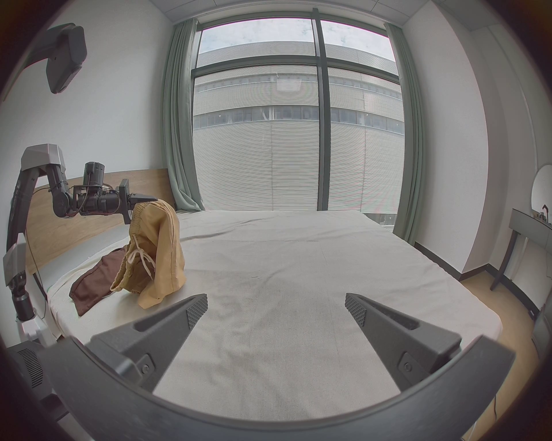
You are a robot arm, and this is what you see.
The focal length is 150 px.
> Range to the spot at pixel (396, 305)? (in cm)
Close to 33cm.
> which of the spot at pixel (285, 120) and the spot at pixel (269, 226) does the camera see from farther away
The spot at pixel (285, 120), it's more distant.
> What is the distance between the camera and the spot at pixel (403, 217)? (in cm)
It's about 132cm away.
> What is the depth value of the spot at pixel (170, 111)? (in cm)
111cm.
> What's the z-distance of the spot at pixel (192, 95) from the camera? (in cm)
I'd say 121cm.
